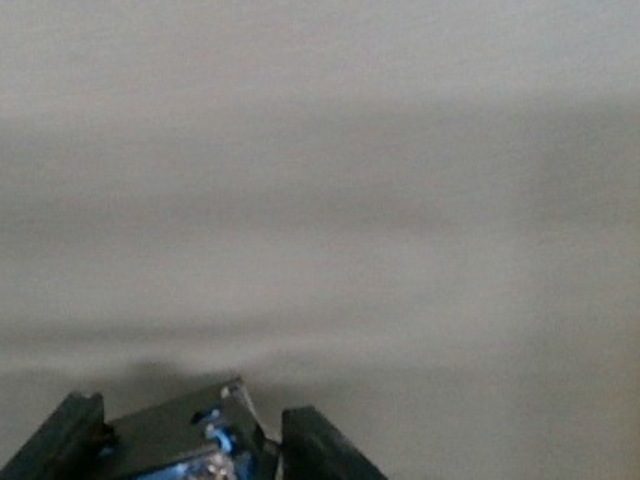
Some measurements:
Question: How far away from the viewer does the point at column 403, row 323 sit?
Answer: About 181 mm

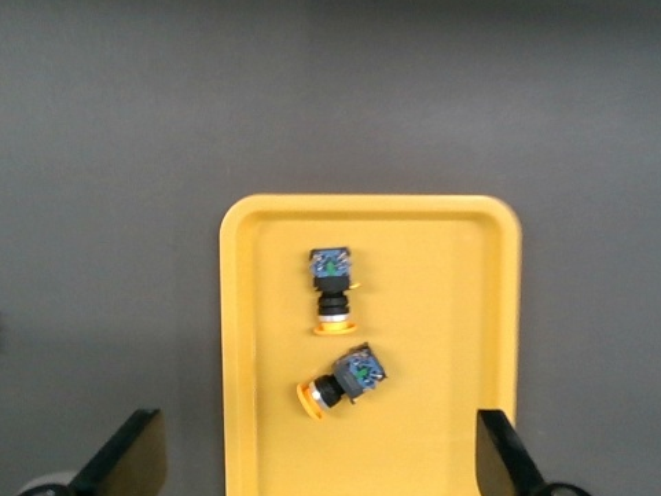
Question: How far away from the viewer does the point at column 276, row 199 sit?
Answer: About 483 mm

